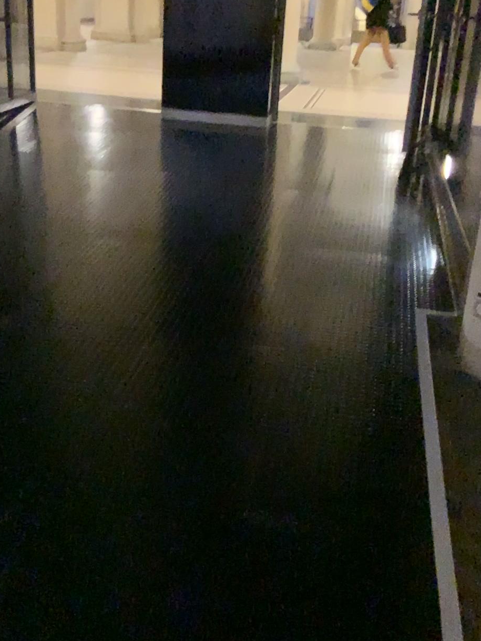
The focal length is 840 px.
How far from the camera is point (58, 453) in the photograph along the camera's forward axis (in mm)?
2770

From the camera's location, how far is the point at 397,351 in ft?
12.1

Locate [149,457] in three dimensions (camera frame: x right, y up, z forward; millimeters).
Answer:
(-302, -454, 2781)

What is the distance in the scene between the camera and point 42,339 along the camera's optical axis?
11.6 ft

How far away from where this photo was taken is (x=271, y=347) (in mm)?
3604

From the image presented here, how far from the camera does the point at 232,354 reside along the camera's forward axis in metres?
3.50

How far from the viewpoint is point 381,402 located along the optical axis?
3.23 m

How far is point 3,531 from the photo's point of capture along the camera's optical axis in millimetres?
2392

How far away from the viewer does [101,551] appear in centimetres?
234

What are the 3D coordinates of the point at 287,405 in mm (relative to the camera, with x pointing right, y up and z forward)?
(175, -321, 3140)

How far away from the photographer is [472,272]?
3710 millimetres
